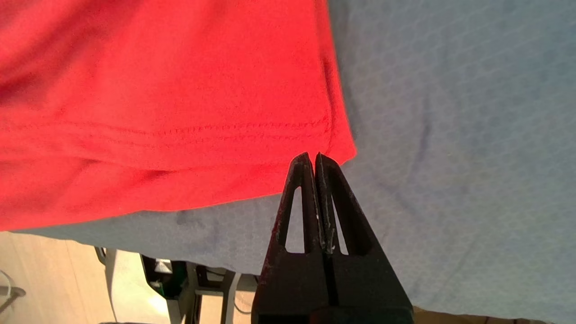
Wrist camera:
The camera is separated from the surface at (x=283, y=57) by 0.133 m.
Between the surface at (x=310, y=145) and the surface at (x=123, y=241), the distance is 0.174 m.
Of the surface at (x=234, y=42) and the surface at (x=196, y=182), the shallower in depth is the surface at (x=234, y=42).
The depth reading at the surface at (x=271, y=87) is 0.140 m.
